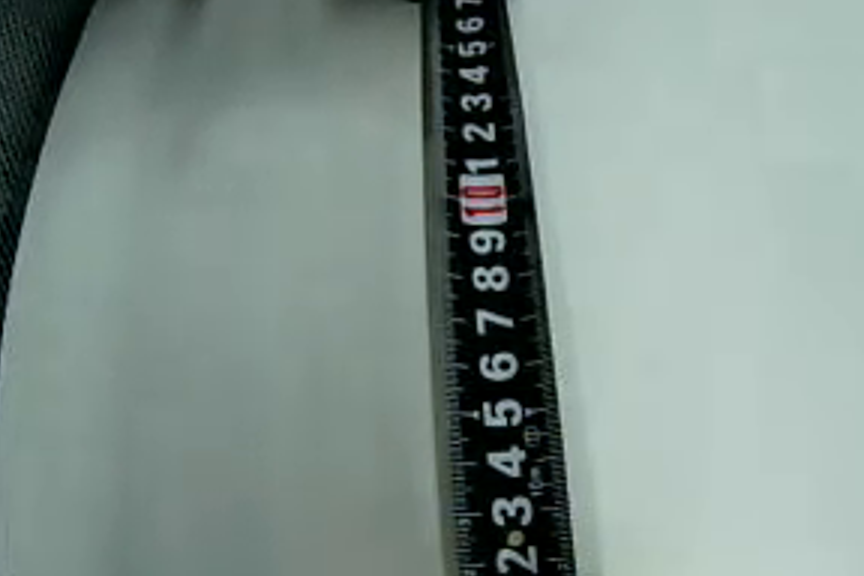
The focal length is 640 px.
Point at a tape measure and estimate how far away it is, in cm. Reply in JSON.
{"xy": [502, 460], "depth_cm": 11.3}
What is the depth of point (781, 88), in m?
0.162
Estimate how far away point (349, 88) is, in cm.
16.8
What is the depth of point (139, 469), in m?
0.136
